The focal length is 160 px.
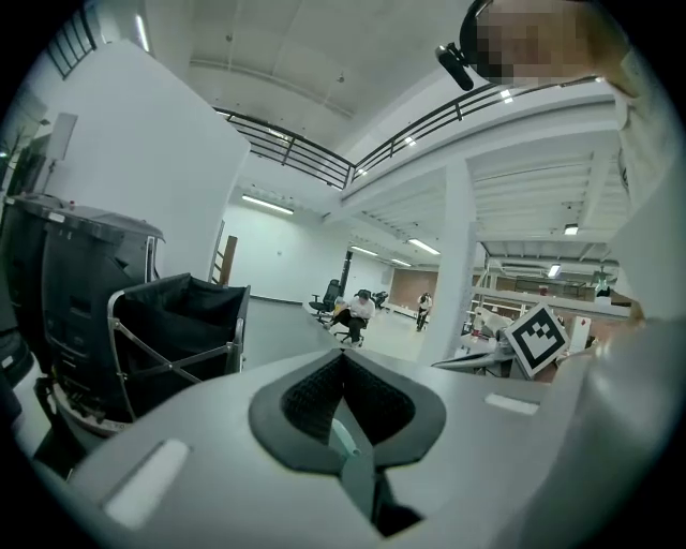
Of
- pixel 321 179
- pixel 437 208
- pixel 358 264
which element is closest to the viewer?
pixel 437 208

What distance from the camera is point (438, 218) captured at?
9.601ft

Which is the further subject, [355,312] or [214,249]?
[355,312]

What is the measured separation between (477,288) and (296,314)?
3.188 meters

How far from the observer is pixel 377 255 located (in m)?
5.012

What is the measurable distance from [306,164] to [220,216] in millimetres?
2478

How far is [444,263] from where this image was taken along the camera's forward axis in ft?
4.058

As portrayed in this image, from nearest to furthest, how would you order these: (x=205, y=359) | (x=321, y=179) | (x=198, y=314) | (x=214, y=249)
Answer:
(x=205, y=359), (x=198, y=314), (x=214, y=249), (x=321, y=179)

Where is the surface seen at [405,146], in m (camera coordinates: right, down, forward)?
(1.059, -2.118, 2.233)

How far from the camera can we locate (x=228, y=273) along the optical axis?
7.577 feet

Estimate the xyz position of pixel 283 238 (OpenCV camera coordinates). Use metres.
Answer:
(-1.480, -0.828, 3.867)

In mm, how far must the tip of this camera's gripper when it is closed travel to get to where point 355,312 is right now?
3077

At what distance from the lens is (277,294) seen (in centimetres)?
390.0

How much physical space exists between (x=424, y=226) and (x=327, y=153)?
9.079ft

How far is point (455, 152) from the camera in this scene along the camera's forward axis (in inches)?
48.63

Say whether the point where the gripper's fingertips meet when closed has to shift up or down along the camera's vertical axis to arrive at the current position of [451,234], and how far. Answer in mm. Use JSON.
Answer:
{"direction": "up", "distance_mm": 374}

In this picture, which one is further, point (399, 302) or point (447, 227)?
point (399, 302)

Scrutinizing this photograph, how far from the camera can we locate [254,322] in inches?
90.49

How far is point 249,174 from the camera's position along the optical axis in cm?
242.6

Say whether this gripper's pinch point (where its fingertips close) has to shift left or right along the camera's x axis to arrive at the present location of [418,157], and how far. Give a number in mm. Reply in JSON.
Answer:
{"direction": "right", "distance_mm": 922}

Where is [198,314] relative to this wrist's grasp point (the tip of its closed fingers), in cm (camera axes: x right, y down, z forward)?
(-103.4, 25.4, 80.2)

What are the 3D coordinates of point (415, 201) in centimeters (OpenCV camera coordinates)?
(128.9, -125.9, 261.2)

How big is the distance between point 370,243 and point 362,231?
0.594 meters

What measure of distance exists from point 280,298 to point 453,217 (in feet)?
12.866

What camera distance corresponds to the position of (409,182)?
180.1cm

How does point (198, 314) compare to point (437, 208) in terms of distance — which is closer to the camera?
point (198, 314)

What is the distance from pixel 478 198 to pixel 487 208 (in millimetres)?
320
